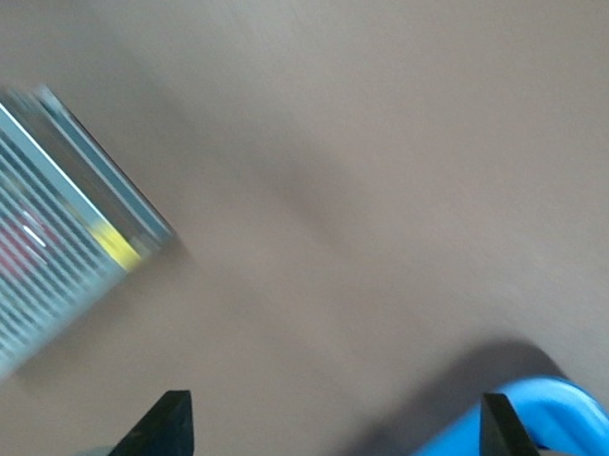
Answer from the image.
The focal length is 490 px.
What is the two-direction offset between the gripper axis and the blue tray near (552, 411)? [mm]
114 millimeters to the right, then 46 millimeters down
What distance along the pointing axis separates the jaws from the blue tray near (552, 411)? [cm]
around 10.4 centimeters
